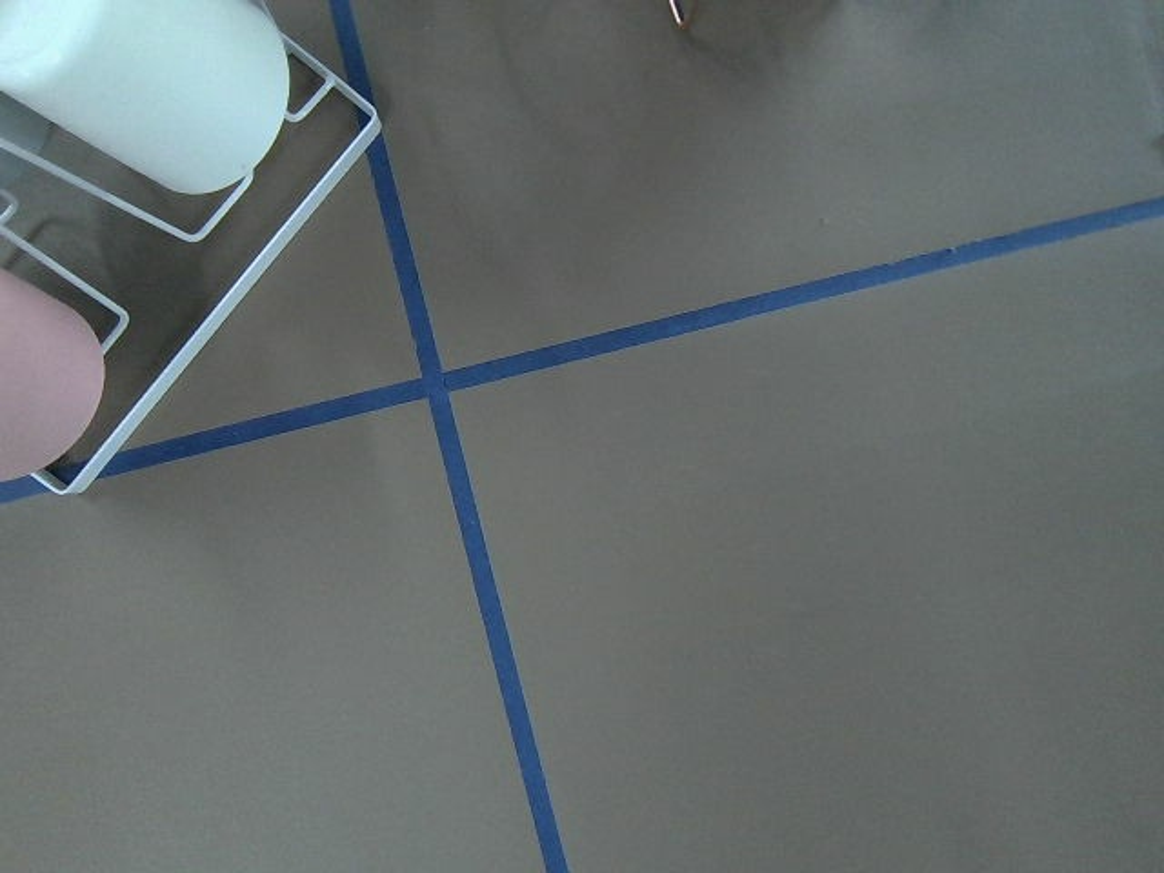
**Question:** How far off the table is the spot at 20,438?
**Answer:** Roughly 86 mm

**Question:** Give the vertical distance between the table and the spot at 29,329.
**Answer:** Roughly 98 mm

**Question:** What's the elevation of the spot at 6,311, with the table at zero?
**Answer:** Roughly 107 mm

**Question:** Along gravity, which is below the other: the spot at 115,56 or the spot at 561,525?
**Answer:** The spot at 561,525

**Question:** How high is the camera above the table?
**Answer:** Roughly 410 mm

